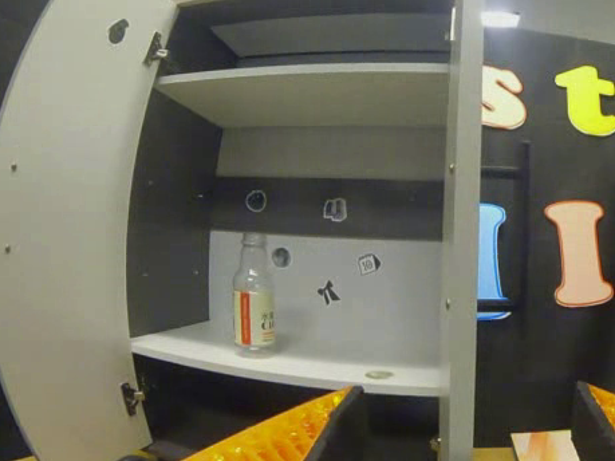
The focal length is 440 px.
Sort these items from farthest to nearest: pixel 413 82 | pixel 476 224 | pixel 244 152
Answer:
pixel 244 152 > pixel 413 82 > pixel 476 224

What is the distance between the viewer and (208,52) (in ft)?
2.63

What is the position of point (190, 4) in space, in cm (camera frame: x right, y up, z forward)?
(-25.5, 44.1, 66.4)

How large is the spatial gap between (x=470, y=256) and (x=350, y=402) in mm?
140

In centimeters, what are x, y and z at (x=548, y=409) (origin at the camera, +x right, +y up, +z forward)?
(57.3, -54.7, 88.2)

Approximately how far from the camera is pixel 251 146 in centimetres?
92.1

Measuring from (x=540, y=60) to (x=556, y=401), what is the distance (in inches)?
45.61

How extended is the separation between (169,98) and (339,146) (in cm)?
36.4

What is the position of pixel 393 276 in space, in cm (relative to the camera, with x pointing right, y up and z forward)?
(16.4, -10.2, 80.8)

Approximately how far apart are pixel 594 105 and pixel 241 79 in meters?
1.04

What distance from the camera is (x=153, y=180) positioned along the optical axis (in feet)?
2.38

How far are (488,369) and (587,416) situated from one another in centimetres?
93.4

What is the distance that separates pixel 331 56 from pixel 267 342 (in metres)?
0.65

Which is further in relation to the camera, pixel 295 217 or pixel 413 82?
pixel 295 217

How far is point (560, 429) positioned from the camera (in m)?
0.87

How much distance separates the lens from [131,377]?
0.63 m

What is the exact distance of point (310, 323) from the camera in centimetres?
85.7

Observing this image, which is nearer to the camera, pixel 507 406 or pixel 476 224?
pixel 476 224

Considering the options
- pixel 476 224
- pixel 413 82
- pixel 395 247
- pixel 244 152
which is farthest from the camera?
pixel 244 152

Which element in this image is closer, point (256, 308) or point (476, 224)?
point (476, 224)

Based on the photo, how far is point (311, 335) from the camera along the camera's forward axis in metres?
0.85

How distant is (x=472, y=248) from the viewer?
243 mm

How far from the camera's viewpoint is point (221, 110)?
0.81 metres
